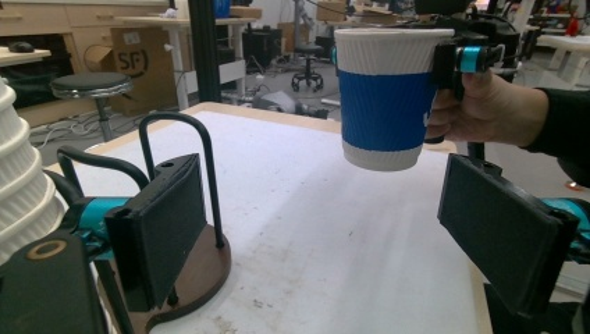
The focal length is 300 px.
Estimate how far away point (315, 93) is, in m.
3.205
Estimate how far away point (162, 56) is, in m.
2.371
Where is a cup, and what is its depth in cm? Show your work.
Position in the image: (387, 88)
Endpoints: (394, 29), (394, 170)
Size in pixels = 170 - 29 = 141 px
Physical size ≈ 9.1 cm
Depth = focal length × physical size / size in pixels = 300 × 9.1 / 141 = 19.4 cm
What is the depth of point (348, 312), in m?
0.235
